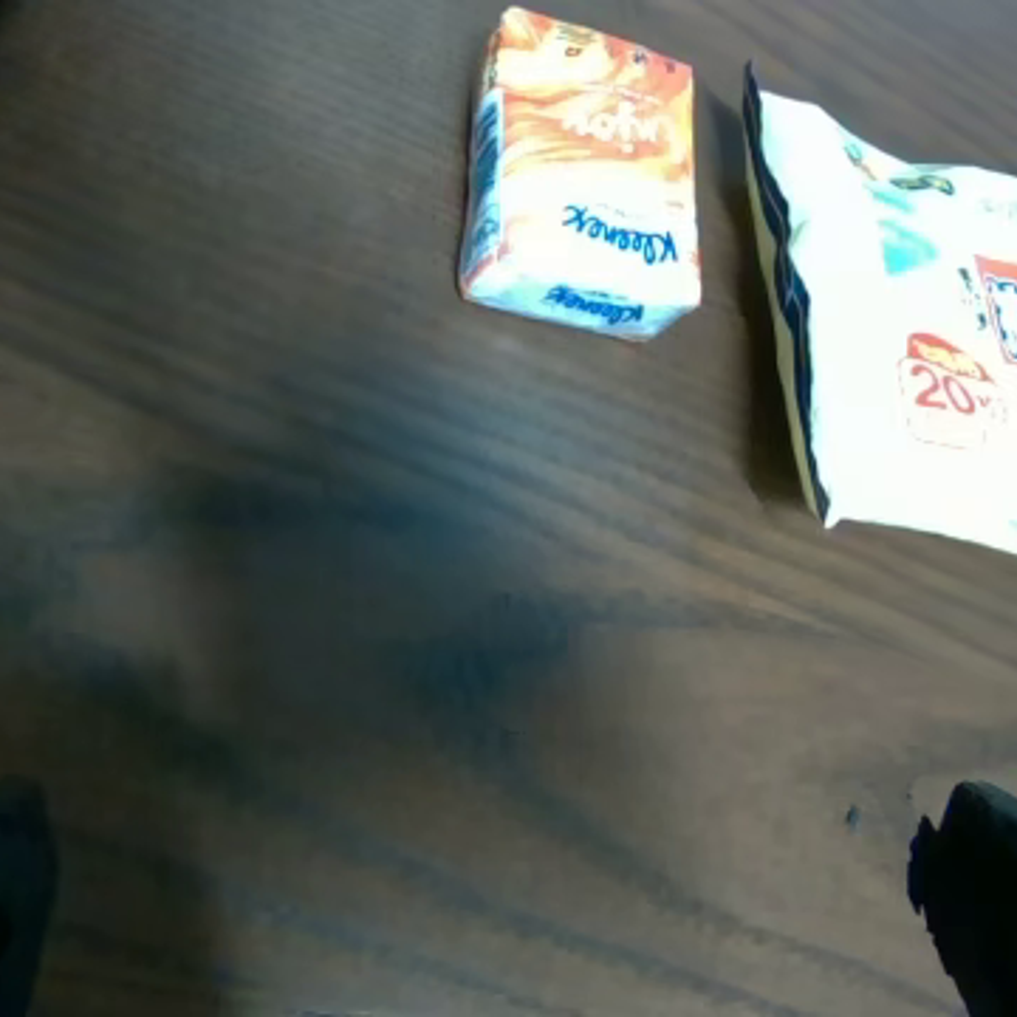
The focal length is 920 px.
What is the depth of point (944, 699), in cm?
23.2
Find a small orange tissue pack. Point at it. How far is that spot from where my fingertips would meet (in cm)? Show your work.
Where the fingertips would meet: at (475, 835), depth ≈ 9.5 cm
Small orange tissue pack: at (583, 170), depth ≈ 20.9 cm
Ahead = object depth - fingertip depth = 20.9 - 9.5 = 11.4 cm
Right of the fingertips ≈ 2.3 cm
Down from the fingertips ≈ -11.1 cm
Total distance = √(ahead² + right² + down²) = √(11.4² + 2.3² + (-11.1)²) = 16.1 cm
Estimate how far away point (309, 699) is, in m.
0.18
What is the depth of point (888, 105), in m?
0.30
